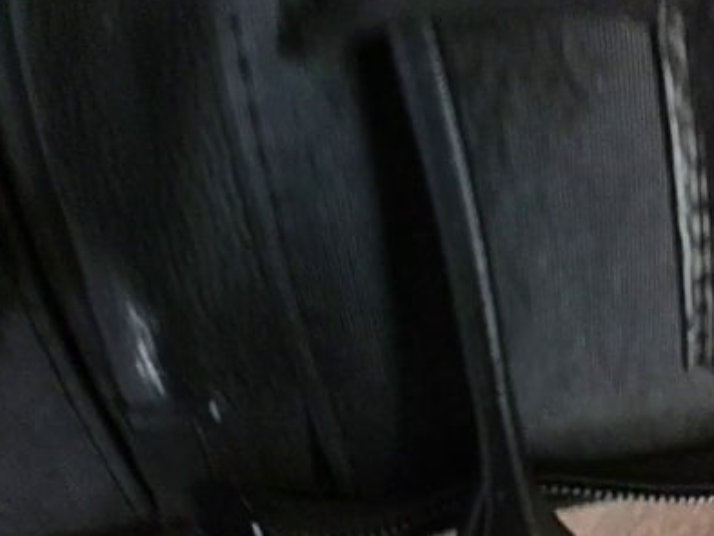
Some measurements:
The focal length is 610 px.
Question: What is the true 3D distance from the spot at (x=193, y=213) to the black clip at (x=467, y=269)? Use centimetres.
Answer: Roughly 3.3 cm in a straight line.

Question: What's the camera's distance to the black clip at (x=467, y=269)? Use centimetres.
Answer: About 7.0 cm from the camera.

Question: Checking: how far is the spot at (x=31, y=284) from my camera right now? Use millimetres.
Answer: It's about 75 mm away.

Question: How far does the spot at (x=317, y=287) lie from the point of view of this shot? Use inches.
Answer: That's 3.0 in.

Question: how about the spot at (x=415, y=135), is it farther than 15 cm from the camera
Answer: No

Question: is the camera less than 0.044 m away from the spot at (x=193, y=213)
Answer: No

